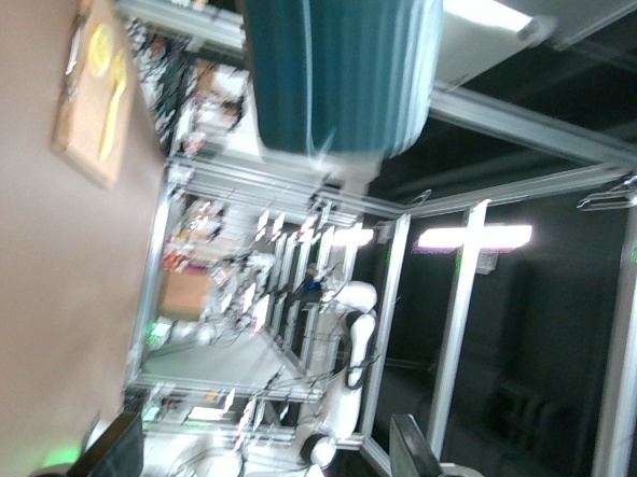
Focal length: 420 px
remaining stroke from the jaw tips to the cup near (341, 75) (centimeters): 11.2
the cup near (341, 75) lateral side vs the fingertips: right
